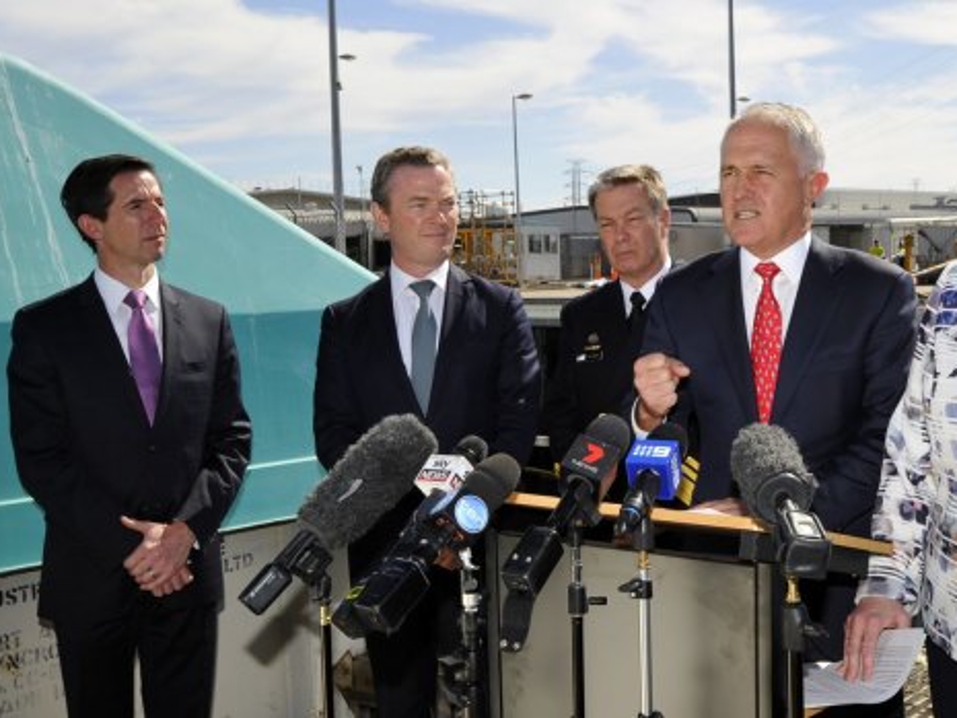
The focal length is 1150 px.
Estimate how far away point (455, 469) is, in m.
2.416
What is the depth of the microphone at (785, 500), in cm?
207.0
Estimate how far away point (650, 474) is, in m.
2.209
